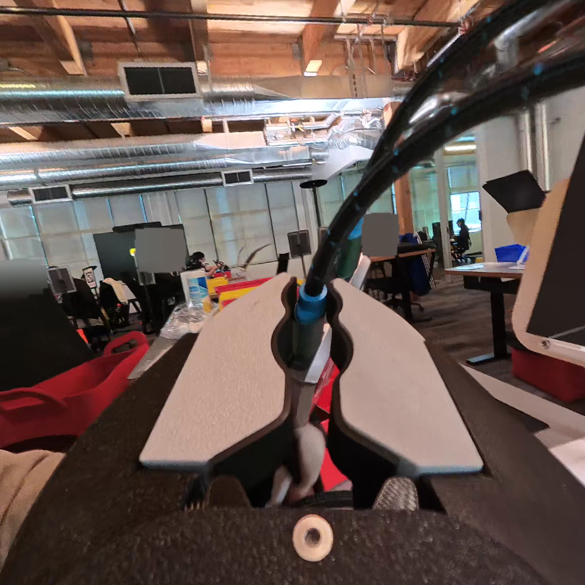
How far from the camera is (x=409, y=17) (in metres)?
3.944

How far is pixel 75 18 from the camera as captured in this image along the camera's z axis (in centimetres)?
345.8

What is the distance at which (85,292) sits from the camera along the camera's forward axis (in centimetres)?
416.1

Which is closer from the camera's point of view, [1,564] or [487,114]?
[487,114]

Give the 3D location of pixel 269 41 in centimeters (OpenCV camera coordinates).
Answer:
(-24.6, -296.0, 412.4)

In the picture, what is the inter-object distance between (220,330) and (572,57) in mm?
96

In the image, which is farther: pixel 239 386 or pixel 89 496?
pixel 239 386

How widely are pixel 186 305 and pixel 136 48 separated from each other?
3899 mm

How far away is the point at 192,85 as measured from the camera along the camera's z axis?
11.163 ft

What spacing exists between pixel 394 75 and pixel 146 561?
546.4cm

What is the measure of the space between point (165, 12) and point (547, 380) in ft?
11.953

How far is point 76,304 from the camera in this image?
13.796 ft

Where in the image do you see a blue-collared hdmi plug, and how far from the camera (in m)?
[309,309], 0.119 m

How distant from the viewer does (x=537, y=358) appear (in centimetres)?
183.5

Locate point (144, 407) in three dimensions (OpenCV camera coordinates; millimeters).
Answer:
(-32, 25, 75)

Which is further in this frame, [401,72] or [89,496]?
[401,72]

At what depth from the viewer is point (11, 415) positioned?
858 mm

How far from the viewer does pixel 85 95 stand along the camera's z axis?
329.4cm
